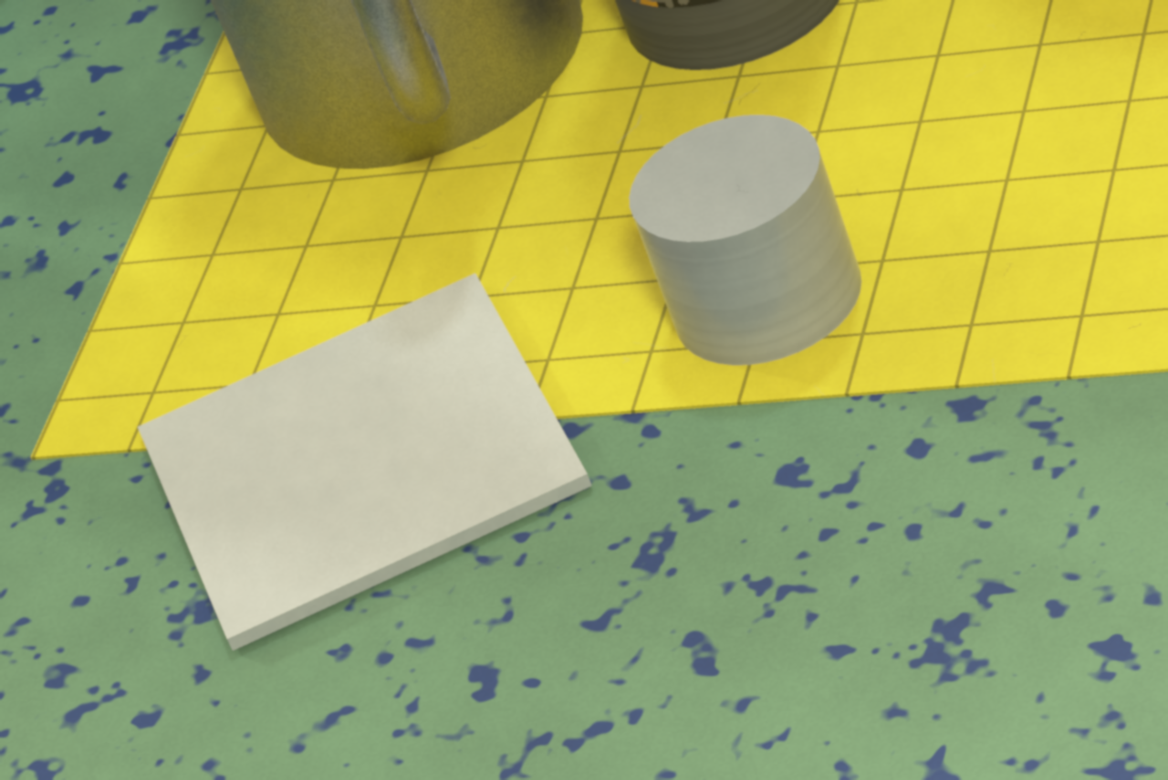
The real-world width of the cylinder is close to 3.3 cm.
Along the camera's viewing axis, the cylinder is 77.8 cm out.
